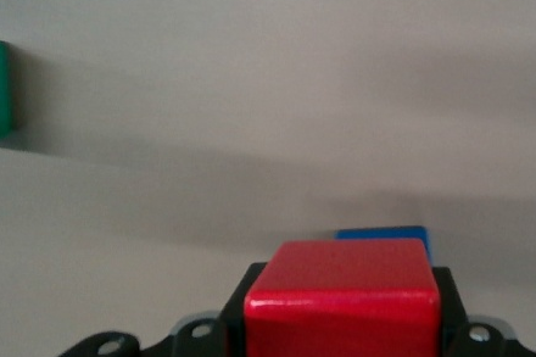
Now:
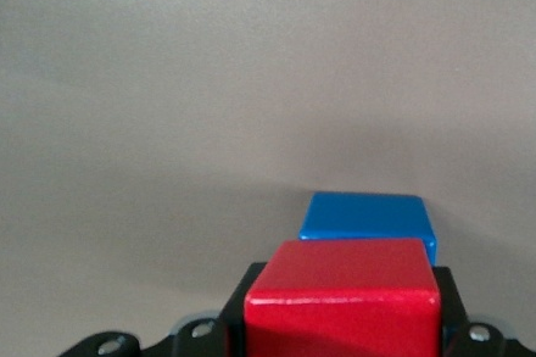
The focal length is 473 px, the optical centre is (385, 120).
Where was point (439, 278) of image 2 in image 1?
on the gripper
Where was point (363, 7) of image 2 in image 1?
[359, 81]
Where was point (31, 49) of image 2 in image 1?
[100, 146]
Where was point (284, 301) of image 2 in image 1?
moved
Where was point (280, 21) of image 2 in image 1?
[291, 101]
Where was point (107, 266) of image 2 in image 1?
[185, 302]
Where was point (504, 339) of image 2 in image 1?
on the gripper
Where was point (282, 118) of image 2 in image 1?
[304, 178]
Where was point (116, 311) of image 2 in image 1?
hidden
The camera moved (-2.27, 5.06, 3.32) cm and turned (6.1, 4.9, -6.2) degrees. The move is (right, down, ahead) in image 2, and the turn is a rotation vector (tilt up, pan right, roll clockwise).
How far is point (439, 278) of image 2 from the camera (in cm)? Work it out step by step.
Same point in image 1: it moves with the camera, so can't triangulate
Depth by eye ≈ 14.3 cm
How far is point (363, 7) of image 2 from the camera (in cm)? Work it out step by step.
Same point in image 1: (359, 81)
Lens distortion: small
Without the rotation = (359, 81) rotated by (-6.1, -4.9, 6.2) degrees = (320, 126)
Disparity in y = 126 − 7 = 119 px
Pixels from centre = 126 − 120 = 6 px
Depth = (focal length × move down − pixels from centre × move ahead) ÷ disparity = (473 × 5.06 − 6 × 3.32) ÷ 119 = (2393.38 − 19.92) ÷ 119 = 2373.46 ÷ 119 = 19.9 cm
